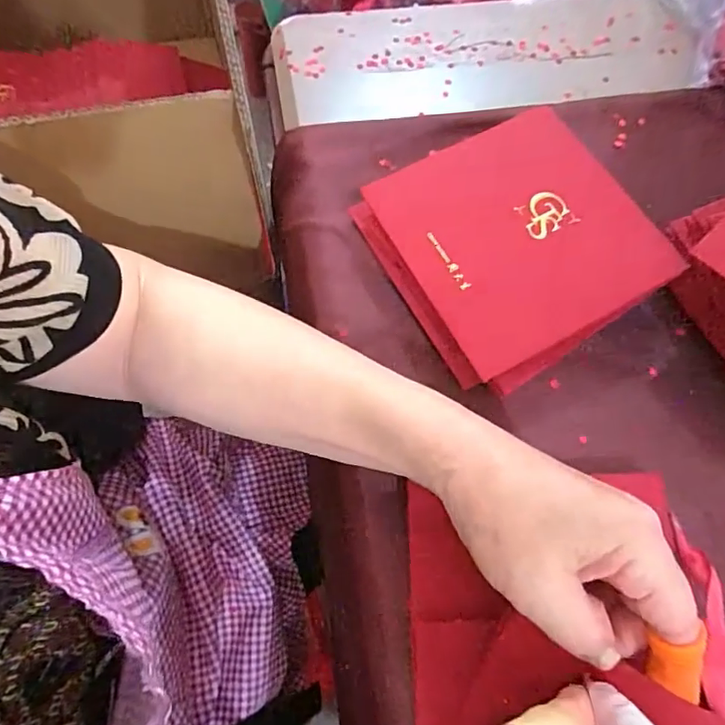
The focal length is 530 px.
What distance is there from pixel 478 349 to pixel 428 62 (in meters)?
0.256

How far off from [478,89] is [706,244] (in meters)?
0.208

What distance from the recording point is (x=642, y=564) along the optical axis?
0.196 metres

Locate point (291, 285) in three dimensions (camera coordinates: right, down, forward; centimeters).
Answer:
(-4.8, -5.2, 35.8)

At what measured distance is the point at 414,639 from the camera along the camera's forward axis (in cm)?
25.7

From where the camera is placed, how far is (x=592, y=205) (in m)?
0.320

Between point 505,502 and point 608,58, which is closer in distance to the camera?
point 505,502

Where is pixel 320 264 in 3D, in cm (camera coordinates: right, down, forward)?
(-2.7, -6.4, 34.7)

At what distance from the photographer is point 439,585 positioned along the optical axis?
26.3 cm

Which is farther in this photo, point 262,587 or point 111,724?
point 262,587

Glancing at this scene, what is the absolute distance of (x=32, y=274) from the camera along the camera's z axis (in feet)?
0.740

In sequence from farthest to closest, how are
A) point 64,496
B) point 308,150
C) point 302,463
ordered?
1. point 302,463
2. point 308,150
3. point 64,496

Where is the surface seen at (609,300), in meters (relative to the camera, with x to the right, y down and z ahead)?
(0.138, -0.034, 0.295)

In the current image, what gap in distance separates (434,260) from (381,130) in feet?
0.425

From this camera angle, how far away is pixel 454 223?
0.315 metres

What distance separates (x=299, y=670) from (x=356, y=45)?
53.2 cm

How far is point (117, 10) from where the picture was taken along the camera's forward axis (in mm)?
913

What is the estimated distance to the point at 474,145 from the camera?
0.330m

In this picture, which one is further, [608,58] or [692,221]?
[608,58]

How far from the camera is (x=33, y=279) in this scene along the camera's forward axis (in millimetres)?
226

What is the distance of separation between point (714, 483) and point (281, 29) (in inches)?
17.55

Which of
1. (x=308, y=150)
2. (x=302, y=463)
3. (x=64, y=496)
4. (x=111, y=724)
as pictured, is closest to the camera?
(x=64, y=496)

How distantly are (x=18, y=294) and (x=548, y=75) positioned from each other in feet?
1.310
